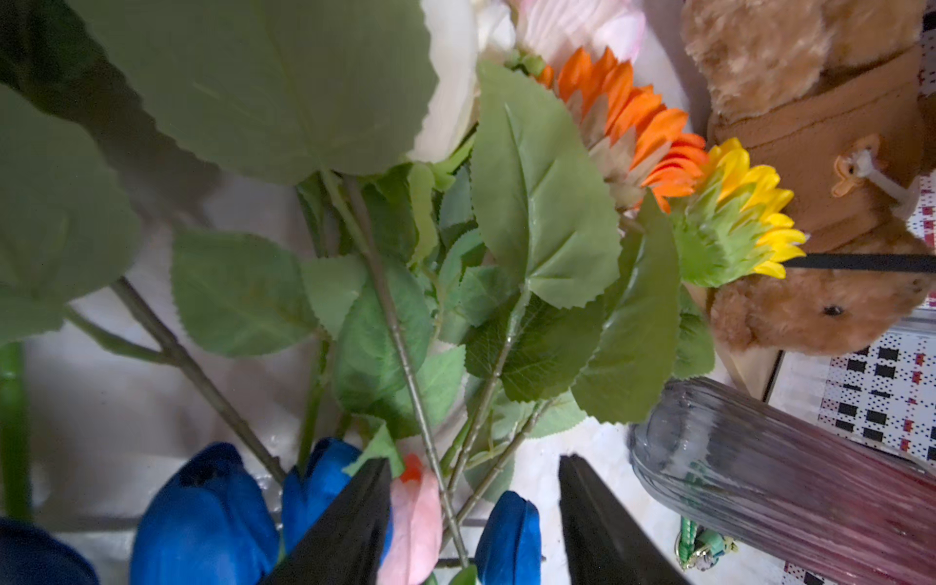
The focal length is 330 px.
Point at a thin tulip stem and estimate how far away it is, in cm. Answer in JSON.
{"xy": [356, 191], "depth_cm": 10.3}
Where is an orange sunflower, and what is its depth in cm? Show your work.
Position in the image: (641, 151)
Endpoints: (582, 48), (676, 197)
Size in pixels = sqrt((676 - 582)^2 + (197 - 48)^2) = 176 px
Actual size: about 7.2 cm
Depth = focal length * actual size / size in pixels = 330 * 7.2 / 176 = 13.5 cm
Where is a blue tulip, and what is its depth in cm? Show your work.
Position in the image: (508, 553)
Endpoints: (480, 538), (540, 538)
Size in pixels = 540 - 480 = 60 px
Actual size: about 3.1 cm
Depth = focal length * actual size / size in pixels = 330 * 3.1 / 60 = 17.1 cm
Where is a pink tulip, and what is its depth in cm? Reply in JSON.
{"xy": [411, 559], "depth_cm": 12.6}
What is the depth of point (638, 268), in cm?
13.8
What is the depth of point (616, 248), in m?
0.126
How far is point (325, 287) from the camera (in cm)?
10.2
